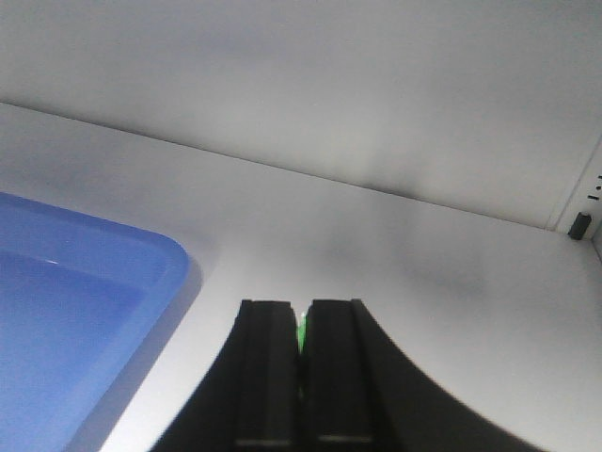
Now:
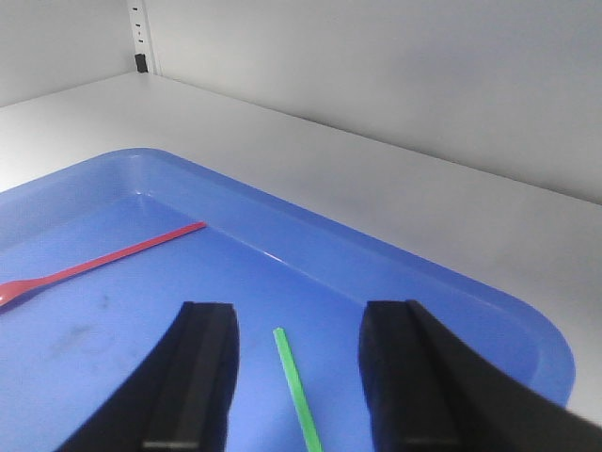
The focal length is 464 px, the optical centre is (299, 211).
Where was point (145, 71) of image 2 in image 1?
out of view
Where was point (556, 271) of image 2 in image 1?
[216, 213]
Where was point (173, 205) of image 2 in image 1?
out of view
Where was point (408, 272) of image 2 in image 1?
[79, 227]
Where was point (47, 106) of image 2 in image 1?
out of view
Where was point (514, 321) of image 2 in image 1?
[153, 248]
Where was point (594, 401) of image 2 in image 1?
[217, 293]
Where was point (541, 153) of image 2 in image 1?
[218, 125]
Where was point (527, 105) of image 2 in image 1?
[200, 88]
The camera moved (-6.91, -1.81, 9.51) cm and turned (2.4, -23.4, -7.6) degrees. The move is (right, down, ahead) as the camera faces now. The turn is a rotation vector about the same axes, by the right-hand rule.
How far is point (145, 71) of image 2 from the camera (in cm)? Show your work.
Same point in image 1: out of view, so can't triangulate
Depth by eye ≈ 63.5 cm
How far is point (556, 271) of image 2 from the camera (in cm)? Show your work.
Same point in image 1: (216, 213)
Lens distortion: small
Corrected for the turn = (216, 213) rotated by (-2.4, 23.4, 7.6) degrees = (407, 234)
Parallax in x = 407 − 556 = -149 px
Pixels from centre = 407 − 299 = 108 px
Depth = (focal length × move right − pixels from centre × move ahead) ÷ parallax = (464 × (-6.91) − 108 × 9.51) ÷ (-149) = (-3206.24 − 1027.08) ÷ (-149) = -4233.32 ÷ (-149) = 28.4 cm
